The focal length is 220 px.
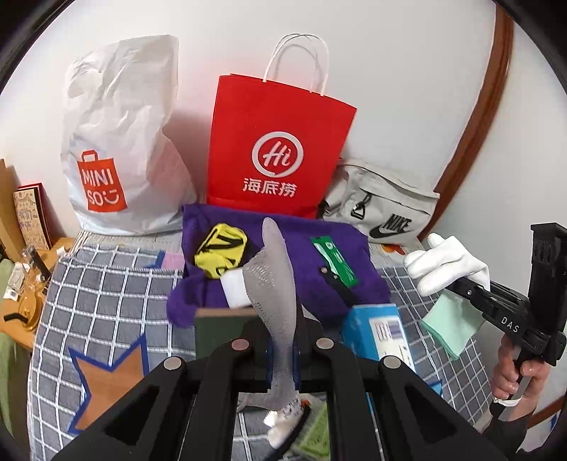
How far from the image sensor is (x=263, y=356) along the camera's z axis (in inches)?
2.96

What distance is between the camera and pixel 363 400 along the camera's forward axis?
0.049 metres

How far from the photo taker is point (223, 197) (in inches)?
15.35

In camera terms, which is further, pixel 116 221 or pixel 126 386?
pixel 116 221

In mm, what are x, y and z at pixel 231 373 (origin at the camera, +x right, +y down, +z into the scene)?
(-17, 43, 64)

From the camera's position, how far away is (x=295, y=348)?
0.263ft

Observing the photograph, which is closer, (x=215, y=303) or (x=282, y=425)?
(x=282, y=425)

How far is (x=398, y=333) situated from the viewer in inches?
10.65

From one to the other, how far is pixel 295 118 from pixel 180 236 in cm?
28.0

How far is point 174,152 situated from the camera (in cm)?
29.1

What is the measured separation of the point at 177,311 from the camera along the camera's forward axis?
9.63 inches

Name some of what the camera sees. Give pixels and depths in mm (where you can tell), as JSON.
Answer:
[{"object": "grey mesh sock", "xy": [275, 280]}, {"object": "dark green box", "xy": [223, 330], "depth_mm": 217}, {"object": "red paper bag", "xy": [280, 152], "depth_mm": 336}, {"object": "white block", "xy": [236, 289], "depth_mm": 276}, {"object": "green packet", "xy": [335, 260], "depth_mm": 418}, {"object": "white sock", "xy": [447, 262], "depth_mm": 157}]

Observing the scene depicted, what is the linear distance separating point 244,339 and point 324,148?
0.343 metres

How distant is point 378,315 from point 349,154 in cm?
38.8

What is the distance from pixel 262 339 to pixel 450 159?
80.5cm

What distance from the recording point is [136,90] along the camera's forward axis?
0.164 metres

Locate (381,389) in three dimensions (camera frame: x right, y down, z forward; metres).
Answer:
(0.036, 0.050, 0.058)

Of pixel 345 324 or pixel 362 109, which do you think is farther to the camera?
pixel 362 109
